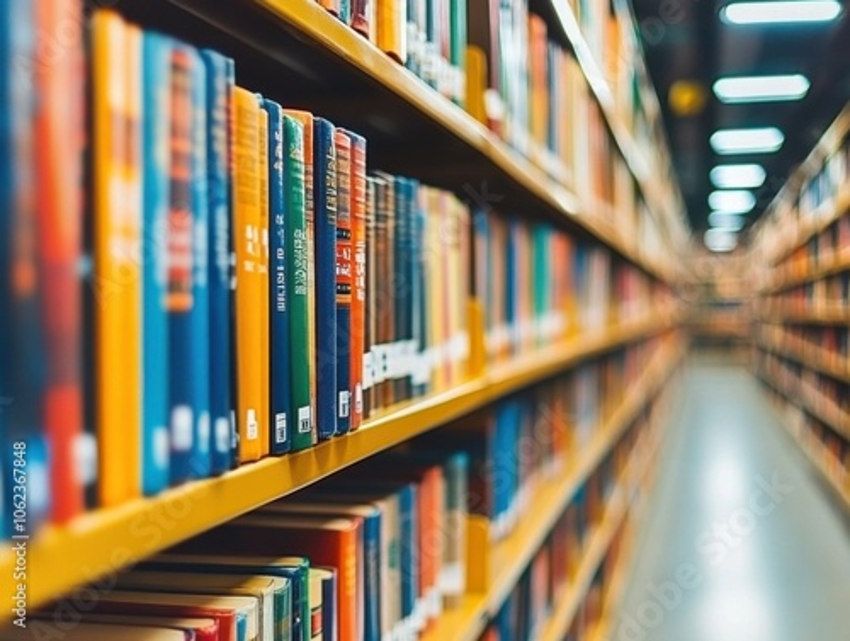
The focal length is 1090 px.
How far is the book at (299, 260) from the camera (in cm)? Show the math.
Edges: (294, 114), (303, 449)
True size ≈ 29.6 cm
Apparent size = √((303 − 294)² + (449 − 114)²) = 335 px
Depth = focal length × true size / apparent size = 1090 × 29.6 / 335 = 96.3 cm
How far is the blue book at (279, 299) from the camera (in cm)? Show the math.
Edges: (275, 102), (281, 453)
True size ≈ 28.8 cm
Apparent size = √((281 − 275)² + (453 − 102)²) = 351 px
Depth = focal length × true size / apparent size = 1090 × 28.8 / 351 = 89.4 cm
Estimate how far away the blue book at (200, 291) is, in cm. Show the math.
Edges: (200, 56), (200, 475)
True size ≈ 28.1 cm
Apparent size = 475 − 56 = 419 px
Depth = focal length × true size / apparent size = 1090 × 28.1 / 419 = 73.1 cm
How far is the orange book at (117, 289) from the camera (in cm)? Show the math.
Edges: (117, 12), (114, 504)
True size ≈ 29.1 cm
Apparent size = √((117 − 114)² + (504 − 12)²) = 492 px
Depth = focal length × true size / apparent size = 1090 × 29.1 / 492 = 64.5 cm
